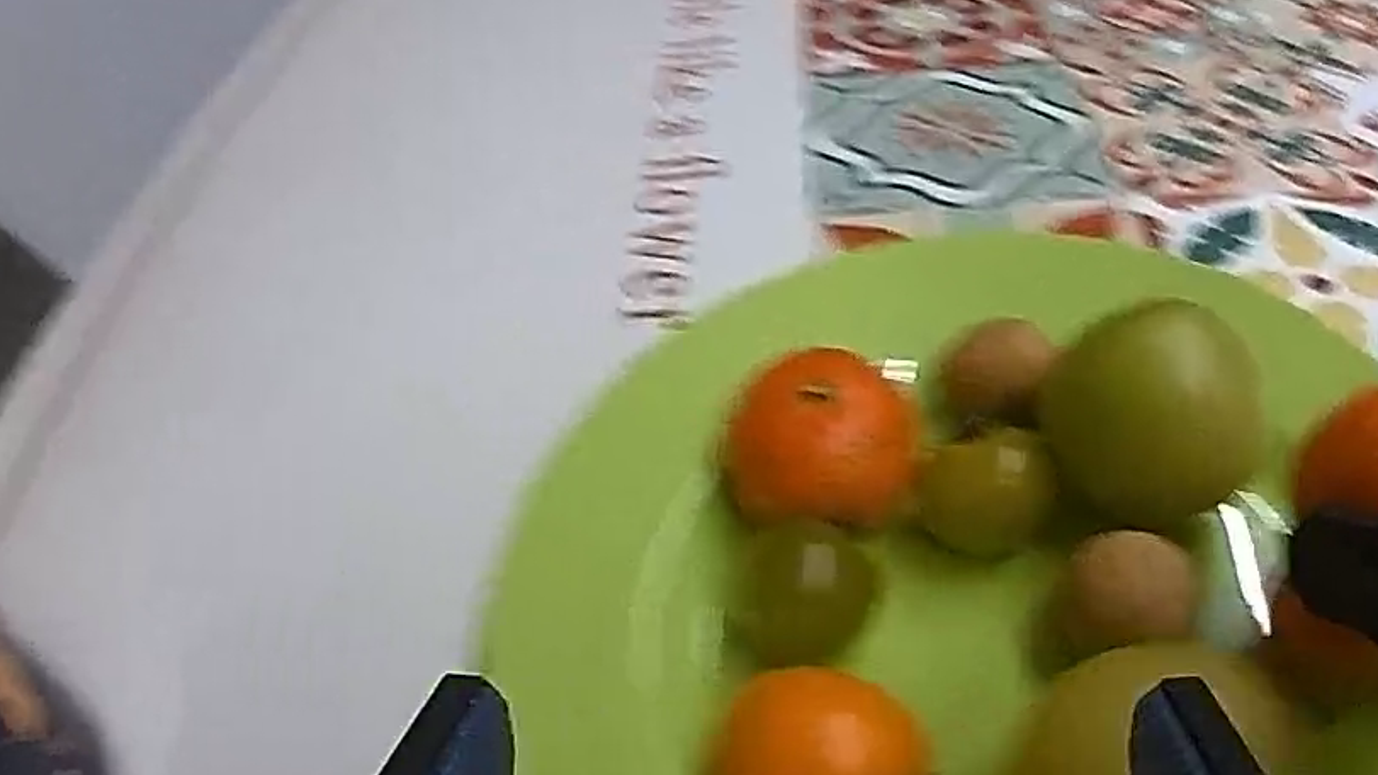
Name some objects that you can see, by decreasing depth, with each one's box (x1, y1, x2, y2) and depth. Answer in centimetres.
brown longan: [938, 318, 1059, 425], 23.3 cm
green pear: [1038, 299, 1268, 534], 19.8 cm
brown longan: [1057, 530, 1201, 658], 19.1 cm

